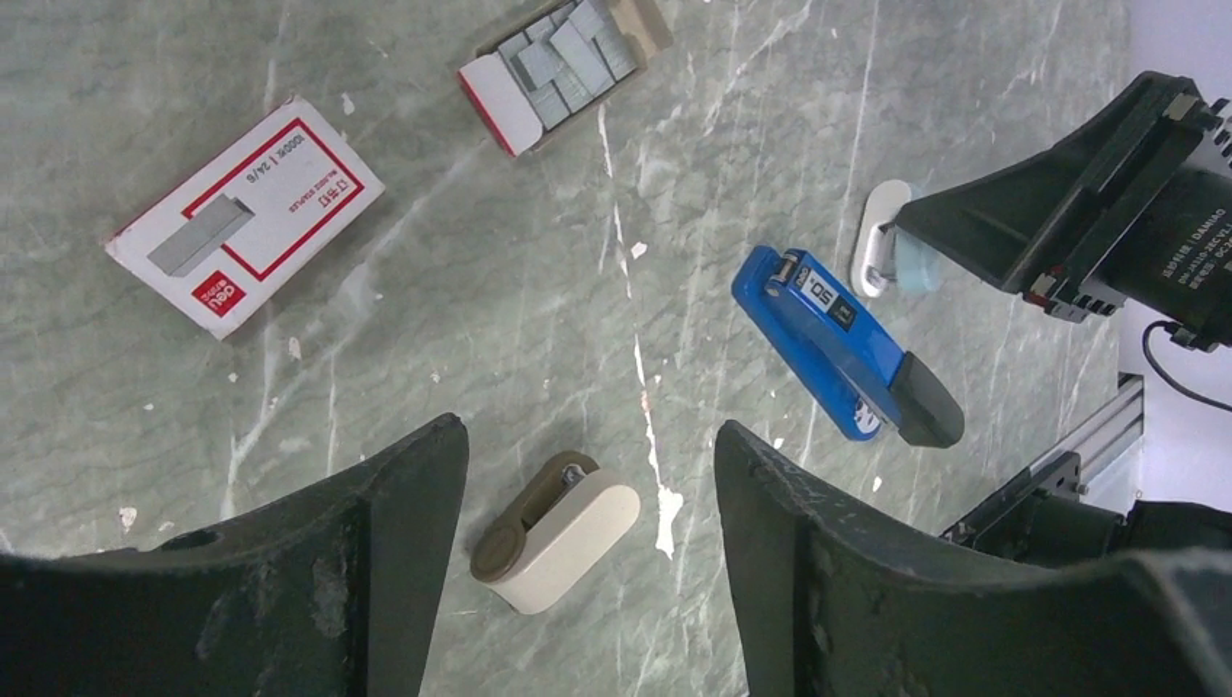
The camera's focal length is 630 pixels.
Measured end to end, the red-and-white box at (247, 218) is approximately 2.7 inches.
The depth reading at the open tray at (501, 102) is 8.6 inches.
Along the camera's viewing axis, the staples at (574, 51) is 9.4 inches out.
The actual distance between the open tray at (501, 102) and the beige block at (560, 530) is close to 6.1 inches.
